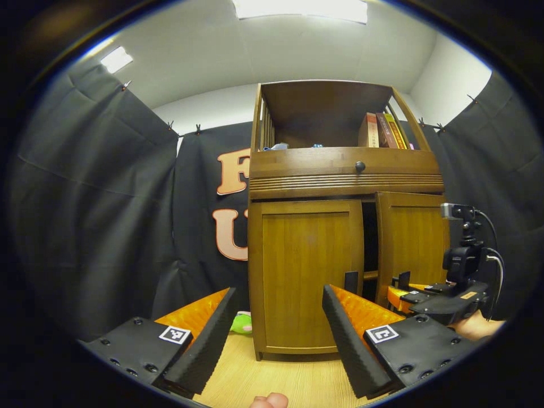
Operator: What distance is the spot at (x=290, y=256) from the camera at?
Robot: Approximately 0.421m.
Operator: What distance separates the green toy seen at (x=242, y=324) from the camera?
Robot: Approximately 0.571m.
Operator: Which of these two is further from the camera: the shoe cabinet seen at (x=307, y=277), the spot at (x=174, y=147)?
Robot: The spot at (x=174, y=147).
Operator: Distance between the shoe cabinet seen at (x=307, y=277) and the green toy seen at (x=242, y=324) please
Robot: Approximately 0.437m.
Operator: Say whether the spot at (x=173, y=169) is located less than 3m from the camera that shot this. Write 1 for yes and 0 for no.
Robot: 1
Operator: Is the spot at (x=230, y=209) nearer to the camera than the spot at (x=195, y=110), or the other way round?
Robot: The spot at (x=230, y=209).
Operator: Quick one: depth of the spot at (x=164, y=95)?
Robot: Approximately 2.108m.
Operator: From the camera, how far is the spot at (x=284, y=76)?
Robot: Approximately 1.961m.
